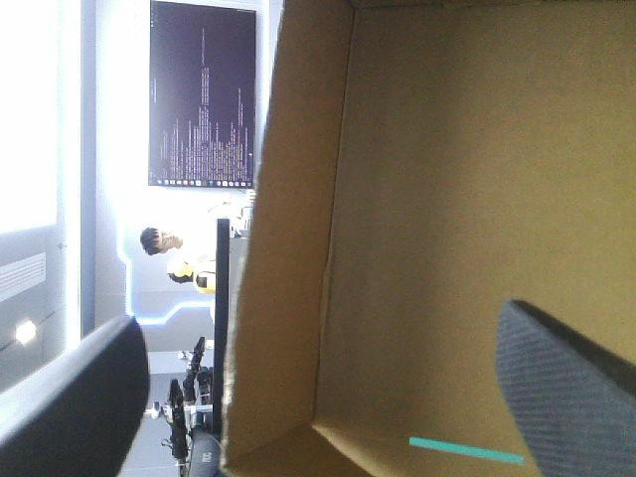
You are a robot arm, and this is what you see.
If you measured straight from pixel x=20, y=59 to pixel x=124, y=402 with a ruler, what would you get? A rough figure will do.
Approx. 4.4 metres

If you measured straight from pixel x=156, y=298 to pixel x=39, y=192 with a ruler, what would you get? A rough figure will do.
Approx. 1.6 metres

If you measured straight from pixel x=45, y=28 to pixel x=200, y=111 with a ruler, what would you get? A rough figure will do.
Approx. 1.5 metres

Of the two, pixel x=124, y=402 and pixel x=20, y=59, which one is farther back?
Pixel x=20, y=59

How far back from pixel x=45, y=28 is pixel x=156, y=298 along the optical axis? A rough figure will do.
Approx. 1.1 metres

